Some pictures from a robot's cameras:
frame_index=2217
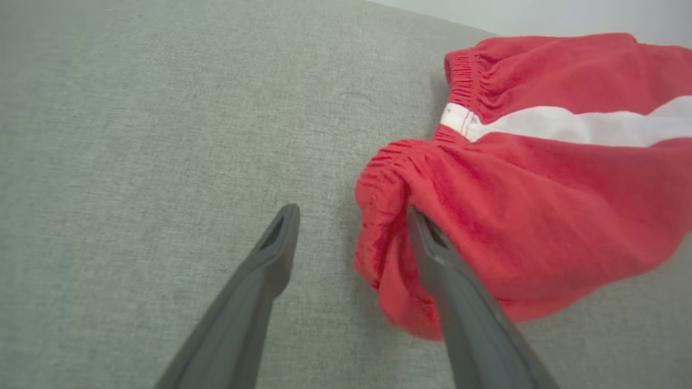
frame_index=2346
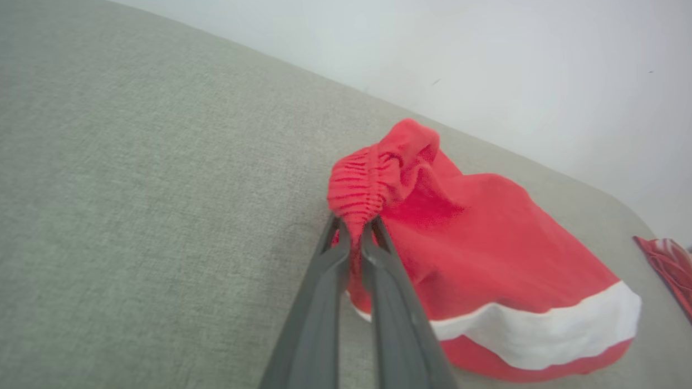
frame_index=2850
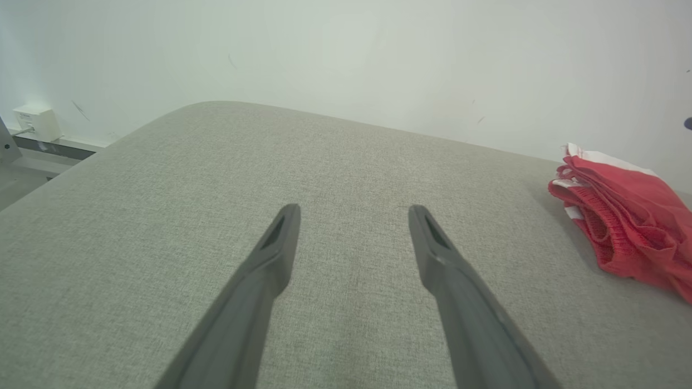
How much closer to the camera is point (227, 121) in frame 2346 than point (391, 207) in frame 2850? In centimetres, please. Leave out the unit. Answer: 4.9
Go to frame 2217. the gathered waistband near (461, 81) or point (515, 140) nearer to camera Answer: point (515, 140)
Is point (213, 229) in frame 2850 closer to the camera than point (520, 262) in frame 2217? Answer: No
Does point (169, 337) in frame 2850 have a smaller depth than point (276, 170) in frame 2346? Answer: Yes
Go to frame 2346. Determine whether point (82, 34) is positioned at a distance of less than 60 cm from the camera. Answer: Yes
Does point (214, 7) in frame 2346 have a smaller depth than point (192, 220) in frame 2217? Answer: No
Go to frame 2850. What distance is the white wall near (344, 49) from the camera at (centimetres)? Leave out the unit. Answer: 57.8
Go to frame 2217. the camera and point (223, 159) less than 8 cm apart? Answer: No
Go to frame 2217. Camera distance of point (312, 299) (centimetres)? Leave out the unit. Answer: 11.8
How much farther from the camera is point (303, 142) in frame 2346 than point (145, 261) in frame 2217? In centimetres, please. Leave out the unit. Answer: 12.2
